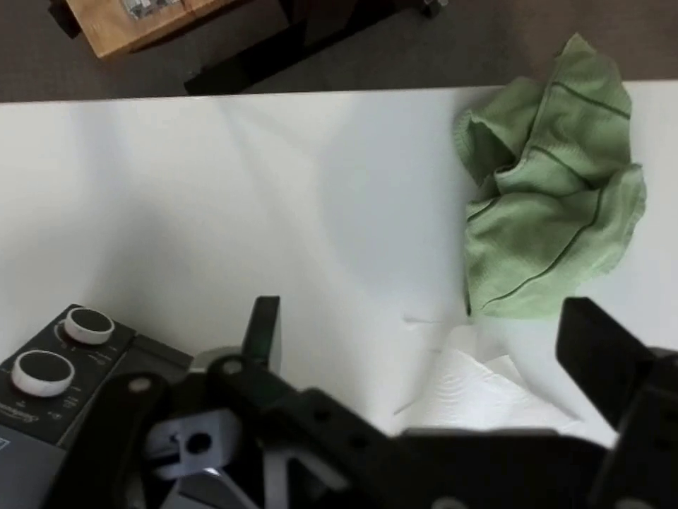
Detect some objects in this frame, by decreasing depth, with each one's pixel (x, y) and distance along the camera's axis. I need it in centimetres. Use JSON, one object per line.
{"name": "white paper towel", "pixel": [472, 385], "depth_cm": 56.0}
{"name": "wooden board", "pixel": [109, 30], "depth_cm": 52.2}
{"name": "green cloth", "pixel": [561, 201], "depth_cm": 51.6}

